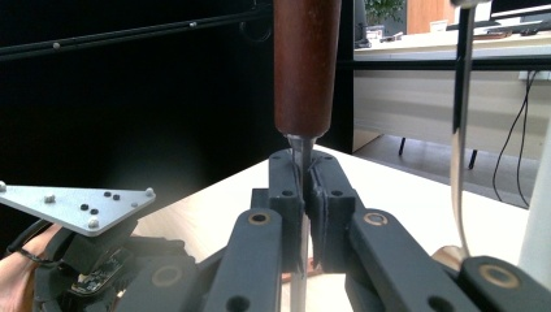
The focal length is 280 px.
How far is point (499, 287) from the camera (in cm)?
5.1
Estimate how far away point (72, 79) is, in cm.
106.0
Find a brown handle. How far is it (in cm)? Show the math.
Pixel: (307, 18)
Edge pixels: (274, 68), (334, 68)
Span in pixels = 334 - 274 = 60 px
Actual span: about 1.8 cm
Depth = focal length * actual span / span in pixels = 280 * 1.8 / 60 = 8.4 cm
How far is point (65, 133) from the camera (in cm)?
108.9
